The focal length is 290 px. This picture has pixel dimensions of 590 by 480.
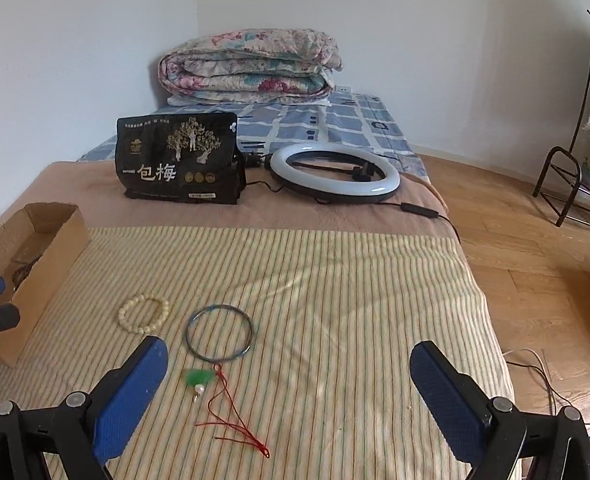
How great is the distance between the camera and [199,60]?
98.1 cm

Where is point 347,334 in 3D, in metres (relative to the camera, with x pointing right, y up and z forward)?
(0.054, -0.096, 0.286)

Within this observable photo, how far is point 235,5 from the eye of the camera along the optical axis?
1.179 metres

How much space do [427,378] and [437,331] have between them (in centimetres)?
23.5

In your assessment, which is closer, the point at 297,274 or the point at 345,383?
the point at 345,383

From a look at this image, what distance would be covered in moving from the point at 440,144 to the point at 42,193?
6.141 ft

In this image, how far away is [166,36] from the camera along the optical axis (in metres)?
1.015

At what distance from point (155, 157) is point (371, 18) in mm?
1393

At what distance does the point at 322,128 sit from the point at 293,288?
0.664 m

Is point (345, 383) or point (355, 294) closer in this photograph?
point (345, 383)

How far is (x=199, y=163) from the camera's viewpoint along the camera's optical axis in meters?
0.440

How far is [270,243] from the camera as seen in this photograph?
15.41 inches

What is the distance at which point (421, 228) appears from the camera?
1.451 feet

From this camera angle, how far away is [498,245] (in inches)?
38.10

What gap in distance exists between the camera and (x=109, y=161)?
0.614 meters

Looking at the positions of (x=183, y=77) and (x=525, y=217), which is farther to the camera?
(x=525, y=217)

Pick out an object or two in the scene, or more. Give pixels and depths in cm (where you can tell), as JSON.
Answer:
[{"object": "ring light", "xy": [334, 173]}, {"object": "black snack bag", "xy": [181, 161], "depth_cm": 44.4}, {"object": "folded quilt", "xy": [250, 65], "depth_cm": 100.1}]

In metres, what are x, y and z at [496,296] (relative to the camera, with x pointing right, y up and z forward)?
(0.650, -0.170, 0.769)
